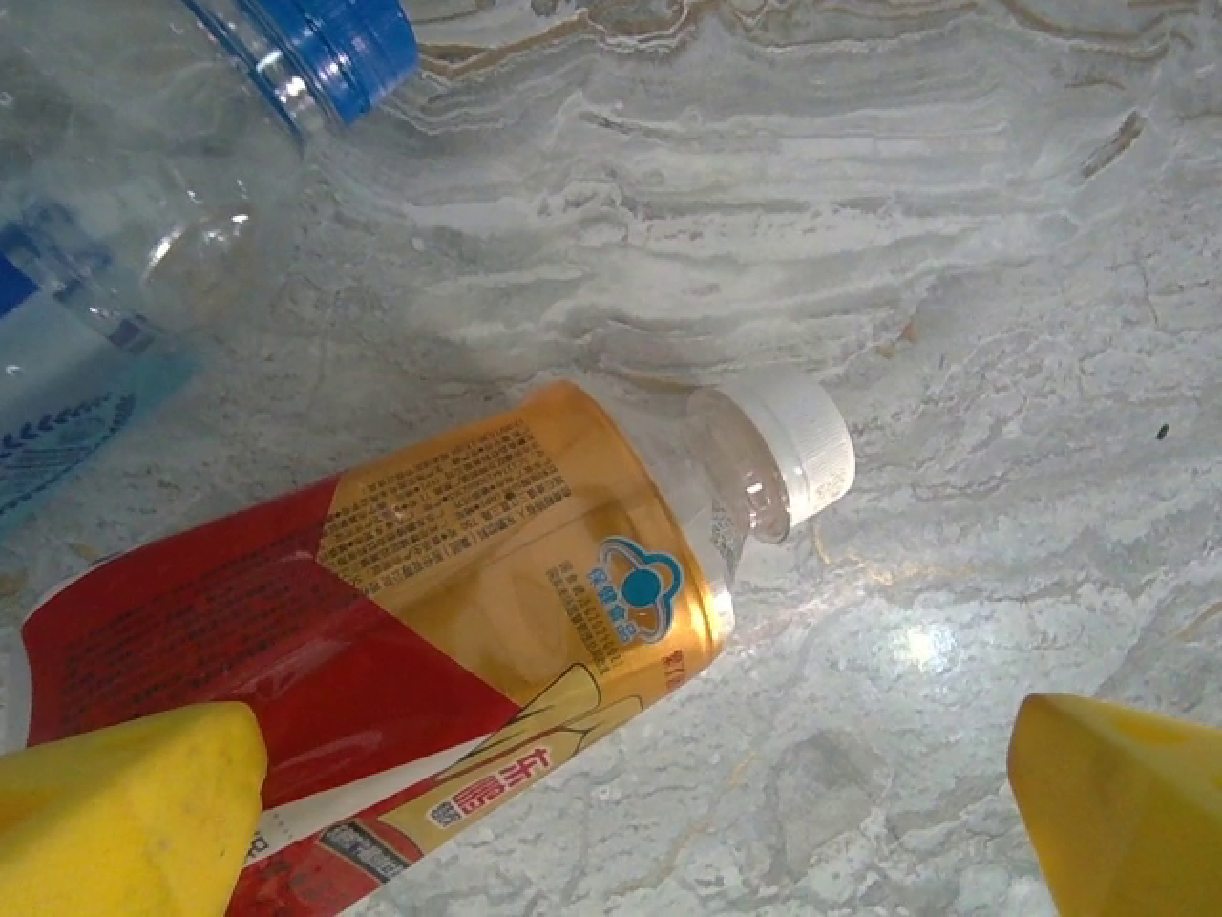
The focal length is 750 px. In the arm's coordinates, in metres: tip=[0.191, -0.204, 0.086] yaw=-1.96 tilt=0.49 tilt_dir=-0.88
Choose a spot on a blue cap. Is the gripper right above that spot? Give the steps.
Blue cap: at (363, 52)
Spot straight below the gripper: (602, 696)
Error right in the image ≈ -0.034 m
Error up in the image ≈ 0.097 m
Image right, in the arm's axes = (cos(yaw), sin(yaw)) = (cos(-1.96), sin(-1.96)) = (-0.379, -0.925)
Image up, in the arm's axes = (-sin(yaw), cos(yaw)) = (0.925, -0.379)
Move = error right × image right + error up × image up = -0.034 × (-0.379, -0.925) + 0.097 × (0.925, -0.379) = (0.103, -0.005) m
New position = tip + move = (0.191, -0.204) + (0.103, -0.005) = (0.294, -0.209) m
Length of the move = √(0.103² + (-0.005)²) = 0.103 m
Lined up (within 0.02 m)? 0.103 ≥ 0.02, so no
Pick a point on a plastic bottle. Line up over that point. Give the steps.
Plastic bottle: at (442, 612)
Spot straight below the gripper: (602, 696)
Error right in the image ≈ -0.023 m
Error up in the image ≈ 0.013 m
Image right, in the arm's axes = (cos(yaw), sin(yaw)) = (cos(-1.96), sin(-1.96)) = (-0.379, -0.925)
Image up, in the arm's axes = (-sin(yaw), cos(yaw)) = (0.925, -0.379)
Move = error right × image right + error up × image up = -0.023 × (-0.379, -0.925) + 0.013 × (0.925, -0.379) = (0.021, 0.016) m
New position = tip + move = (0.191, -0.204) + (0.021, 0.016) = (0.212, -0.188) m
Length of the move = √(0.021² + 0.016²) = 0.026 m
Lined up already (within 0.02 m)? 0.026 ≥ 0.02, so no
